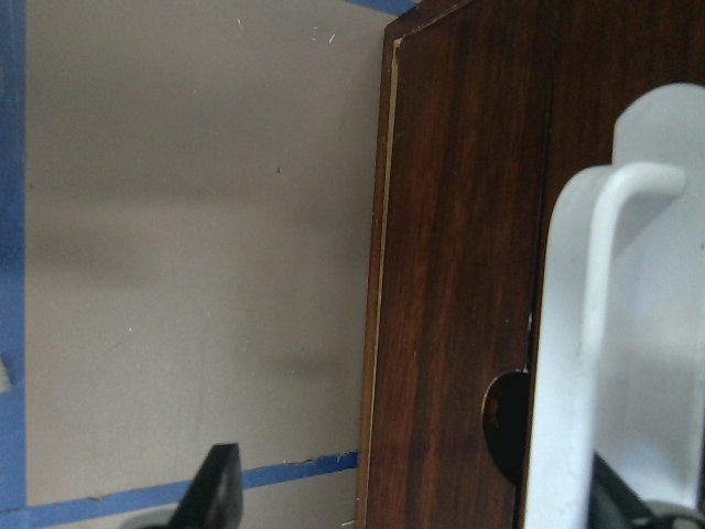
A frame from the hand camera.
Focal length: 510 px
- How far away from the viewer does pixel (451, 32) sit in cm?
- Pixel (451, 32) has a depth from the camera of 21.9 cm.
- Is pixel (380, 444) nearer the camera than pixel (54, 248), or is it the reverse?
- Of pixel (380, 444) and pixel (54, 248), the one in front from the camera's view is pixel (54, 248).
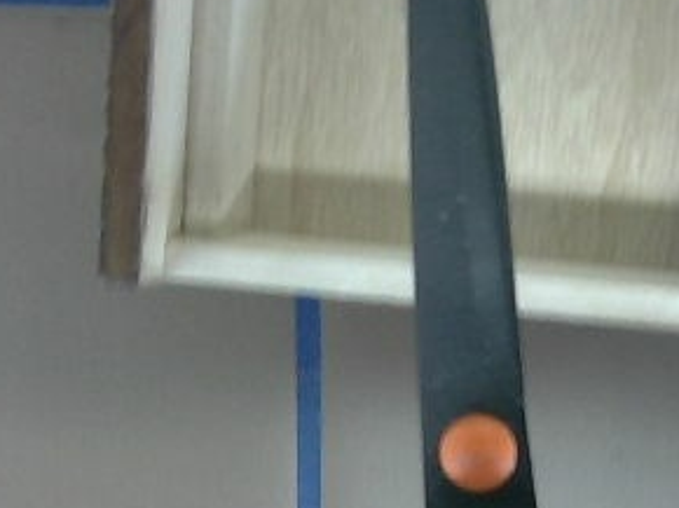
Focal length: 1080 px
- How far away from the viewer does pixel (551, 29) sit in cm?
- Pixel (551, 29) has a depth from the camera of 29.5 cm.
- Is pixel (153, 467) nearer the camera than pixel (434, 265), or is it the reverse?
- Of pixel (153, 467) and pixel (434, 265), the one in front from the camera's view is pixel (434, 265).
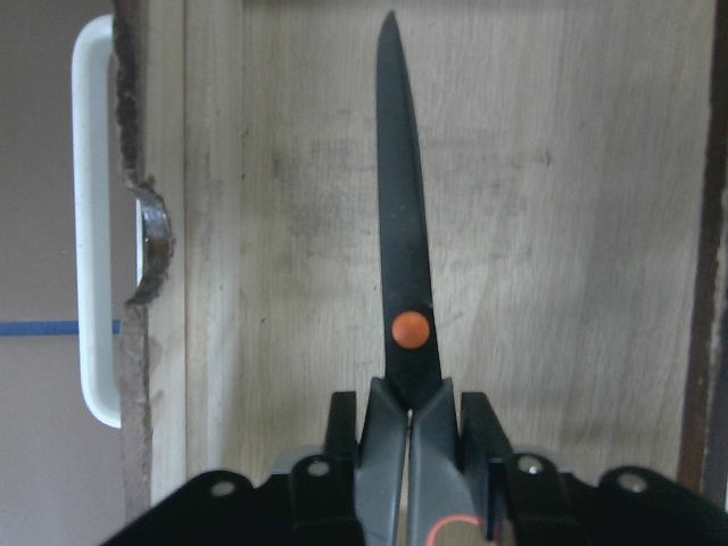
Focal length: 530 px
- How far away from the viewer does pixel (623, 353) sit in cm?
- Pixel (623, 353) has a depth from the camera of 23.0 cm.
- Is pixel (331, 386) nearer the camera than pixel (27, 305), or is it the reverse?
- Of pixel (331, 386) and pixel (27, 305), the one in front from the camera's view is pixel (331, 386).
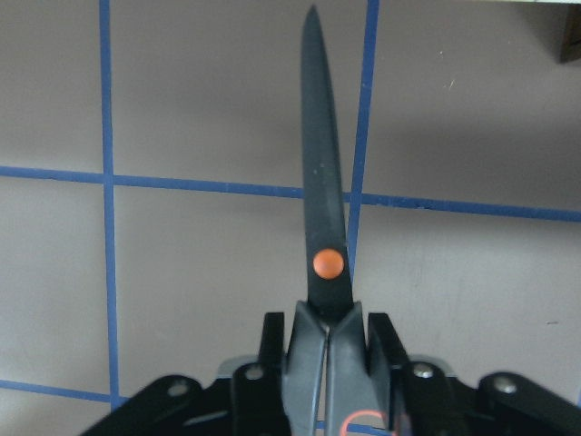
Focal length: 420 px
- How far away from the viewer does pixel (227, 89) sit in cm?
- Pixel (227, 89) has a depth from the camera of 38.3 cm.
